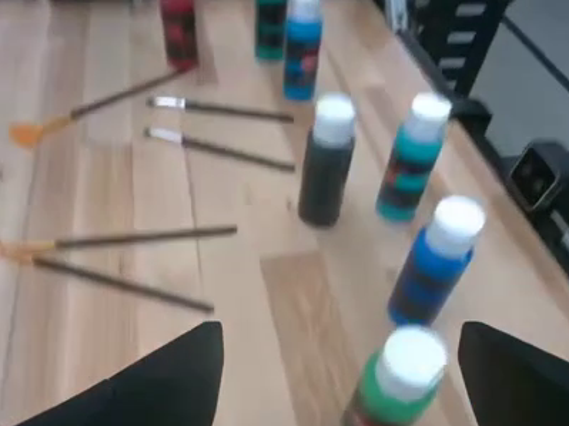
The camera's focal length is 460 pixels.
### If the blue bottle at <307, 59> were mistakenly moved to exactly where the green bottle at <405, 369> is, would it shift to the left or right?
right

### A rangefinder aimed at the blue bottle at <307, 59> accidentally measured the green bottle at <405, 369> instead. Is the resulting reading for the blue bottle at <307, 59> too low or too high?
too low

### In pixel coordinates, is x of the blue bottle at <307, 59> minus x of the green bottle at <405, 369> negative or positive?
negative

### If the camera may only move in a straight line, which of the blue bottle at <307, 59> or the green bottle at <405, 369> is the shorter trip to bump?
the green bottle

